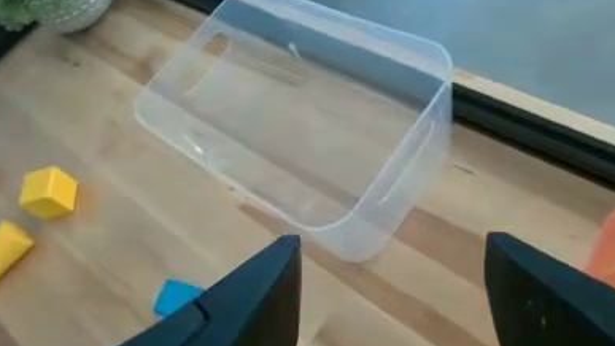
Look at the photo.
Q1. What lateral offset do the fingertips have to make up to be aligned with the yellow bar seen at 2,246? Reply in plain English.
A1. 29.3 centimeters to the left to line up with the yellow bar seen at 2,246.

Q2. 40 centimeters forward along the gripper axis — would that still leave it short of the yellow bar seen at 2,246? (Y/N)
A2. N.

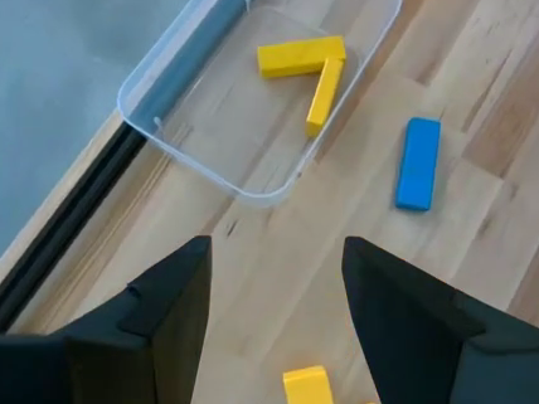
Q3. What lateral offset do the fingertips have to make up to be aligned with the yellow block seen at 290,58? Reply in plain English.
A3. 2.7 centimeters to the right to line up with the yellow block seen at 290,58.

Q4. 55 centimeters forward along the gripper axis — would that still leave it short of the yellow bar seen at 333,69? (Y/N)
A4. N.

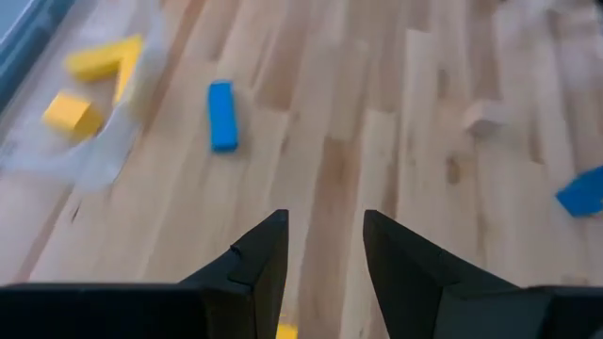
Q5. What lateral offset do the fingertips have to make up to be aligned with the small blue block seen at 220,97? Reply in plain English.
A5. 9.7 centimeters to the left to line up with the small blue block seen at 220,97.

